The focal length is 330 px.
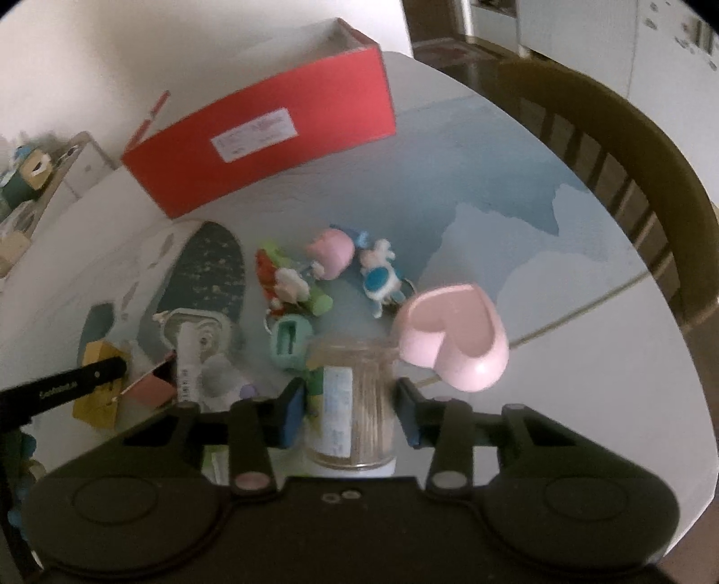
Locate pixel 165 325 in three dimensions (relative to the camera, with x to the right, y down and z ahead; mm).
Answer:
(-155, 16, 247)

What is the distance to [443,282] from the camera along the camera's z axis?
22.1cm

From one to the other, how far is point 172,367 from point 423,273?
193 mm

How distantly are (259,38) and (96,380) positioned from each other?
1.194m

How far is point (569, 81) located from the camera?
28.9cm

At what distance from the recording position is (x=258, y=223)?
0.983 ft

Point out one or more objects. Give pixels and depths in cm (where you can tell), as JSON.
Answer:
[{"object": "mint-green pencil sharpener", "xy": [290, 337], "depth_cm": 21.2}, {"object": "small pink box", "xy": [151, 386], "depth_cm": 20.4}, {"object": "pink heart-shaped dish", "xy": [454, 337], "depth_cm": 17.6}, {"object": "clear plastic jar", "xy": [355, 404]}, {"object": "white tube", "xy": [186, 364], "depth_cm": 20.3}, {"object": "dark wooden chair", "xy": [628, 179]}]

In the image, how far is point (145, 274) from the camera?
315 mm

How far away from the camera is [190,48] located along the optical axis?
79.5 centimetres

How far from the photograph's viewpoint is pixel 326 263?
0.217m

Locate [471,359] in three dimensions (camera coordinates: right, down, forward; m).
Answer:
(0.063, 0.028, 0.168)

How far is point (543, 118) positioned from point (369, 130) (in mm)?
305

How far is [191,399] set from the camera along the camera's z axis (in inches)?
7.59

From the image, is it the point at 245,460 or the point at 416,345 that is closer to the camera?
the point at 245,460

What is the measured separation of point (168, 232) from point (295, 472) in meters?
0.305

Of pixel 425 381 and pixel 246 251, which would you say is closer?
pixel 425 381

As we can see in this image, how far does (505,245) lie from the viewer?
223 mm

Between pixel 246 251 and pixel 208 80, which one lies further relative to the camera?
pixel 208 80
